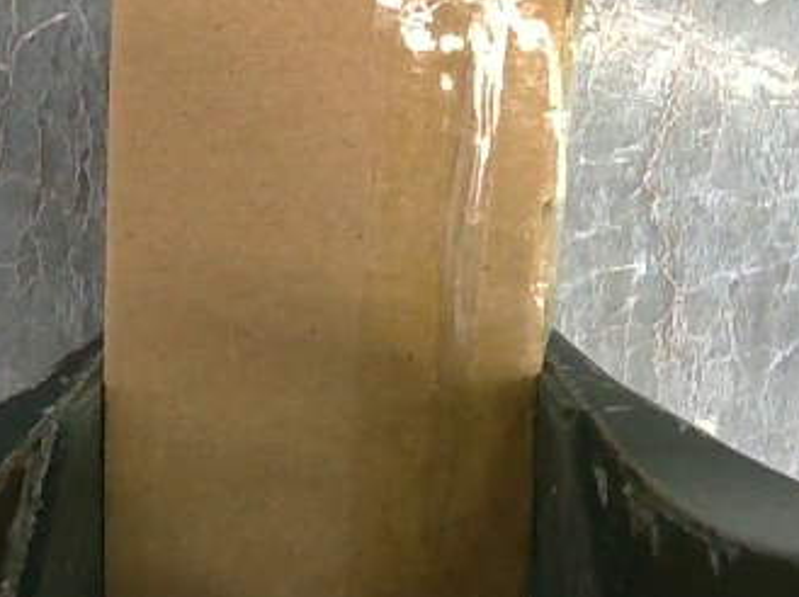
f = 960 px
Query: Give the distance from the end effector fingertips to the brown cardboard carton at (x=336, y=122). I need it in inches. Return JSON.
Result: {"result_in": 2.1}
